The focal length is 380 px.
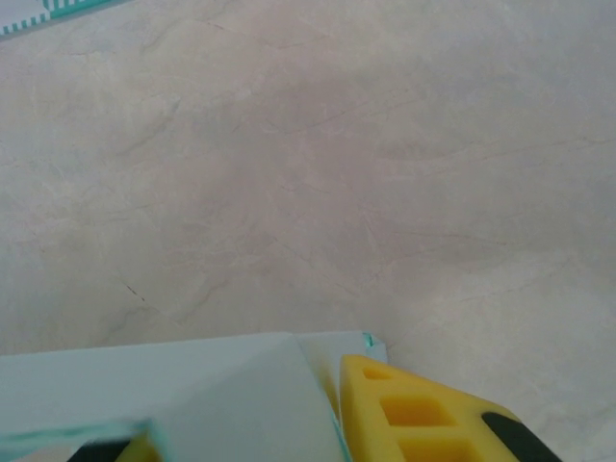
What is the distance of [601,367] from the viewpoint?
0.165 m

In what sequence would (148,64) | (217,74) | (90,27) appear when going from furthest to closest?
1. (90,27)
2. (148,64)
3. (217,74)

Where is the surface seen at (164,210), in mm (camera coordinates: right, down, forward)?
(-95, -15, 257)

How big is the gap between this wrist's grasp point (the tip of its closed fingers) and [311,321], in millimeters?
116

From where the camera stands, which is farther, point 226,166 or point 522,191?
point 226,166

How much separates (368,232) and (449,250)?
4.4 cm

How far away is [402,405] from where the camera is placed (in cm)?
7.0

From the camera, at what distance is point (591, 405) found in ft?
0.533

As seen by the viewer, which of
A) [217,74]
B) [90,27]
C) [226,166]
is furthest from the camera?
[90,27]

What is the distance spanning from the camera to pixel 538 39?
0.698 ft

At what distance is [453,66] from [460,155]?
58 mm

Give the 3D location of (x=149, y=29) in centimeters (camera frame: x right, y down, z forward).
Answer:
(-12.8, -16.9, 31.1)

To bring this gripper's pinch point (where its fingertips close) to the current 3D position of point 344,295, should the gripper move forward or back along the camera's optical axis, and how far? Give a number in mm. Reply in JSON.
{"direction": "forward", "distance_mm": 113}

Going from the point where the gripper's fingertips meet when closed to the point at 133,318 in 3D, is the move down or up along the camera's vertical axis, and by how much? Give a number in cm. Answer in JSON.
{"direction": "down", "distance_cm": 2.0}

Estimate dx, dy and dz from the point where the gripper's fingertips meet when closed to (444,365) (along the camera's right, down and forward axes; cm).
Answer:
(6.7, 3.0, 9.0)

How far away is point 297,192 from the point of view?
0.231m

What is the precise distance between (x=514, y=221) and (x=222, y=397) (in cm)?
17.6

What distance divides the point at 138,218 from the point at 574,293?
259 mm

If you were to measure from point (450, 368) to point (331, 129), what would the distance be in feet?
0.494

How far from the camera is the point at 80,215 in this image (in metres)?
0.278

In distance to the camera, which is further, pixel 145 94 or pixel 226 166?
pixel 145 94

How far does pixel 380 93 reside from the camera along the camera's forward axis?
0.233 meters

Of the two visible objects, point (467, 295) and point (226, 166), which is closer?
point (467, 295)

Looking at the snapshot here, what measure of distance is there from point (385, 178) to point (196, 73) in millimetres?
168

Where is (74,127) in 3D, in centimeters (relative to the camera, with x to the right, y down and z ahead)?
(-18.7, -8.6, 30.6)

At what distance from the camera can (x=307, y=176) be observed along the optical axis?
9.13 inches

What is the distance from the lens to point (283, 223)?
22.8 cm
